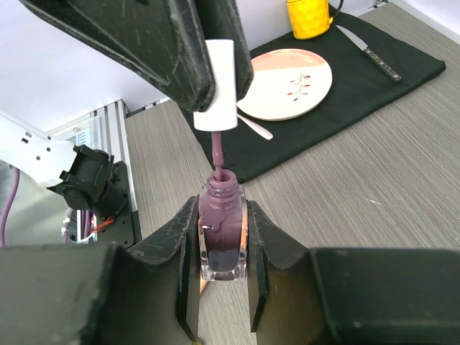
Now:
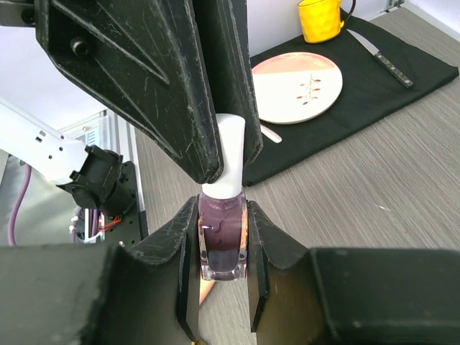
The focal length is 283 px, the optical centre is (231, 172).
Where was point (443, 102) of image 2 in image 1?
[430, 96]
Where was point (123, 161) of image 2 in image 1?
[115, 161]
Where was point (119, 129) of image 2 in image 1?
[110, 129]
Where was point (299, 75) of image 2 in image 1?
[289, 71]
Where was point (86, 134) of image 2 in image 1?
[77, 135]
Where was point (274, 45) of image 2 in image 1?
[264, 42]
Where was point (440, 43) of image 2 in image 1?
[428, 38]
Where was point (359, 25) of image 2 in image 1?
[347, 21]
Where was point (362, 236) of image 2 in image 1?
[354, 230]
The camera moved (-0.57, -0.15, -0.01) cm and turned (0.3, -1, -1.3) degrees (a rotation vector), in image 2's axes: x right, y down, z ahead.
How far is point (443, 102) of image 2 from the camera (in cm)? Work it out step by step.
In image 1: (430, 96)
Lens distortion: small
Corrected for the turn = (430, 96) rotated by (-0.3, 1, 1.3) degrees = (439, 101)
Parallax in x = 439 - 443 = -4 px, too small to triangulate
Depth by eye: about 49.0 cm
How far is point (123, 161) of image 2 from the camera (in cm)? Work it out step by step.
In image 1: (115, 161)
Lens distortion: small
Corrected for the turn = (115, 161) rotated by (-0.3, 1, 1.3) degrees = (121, 160)
Parallax in x = 121 - 123 = -2 px, too small to triangulate
Depth by eye: about 61.3 cm
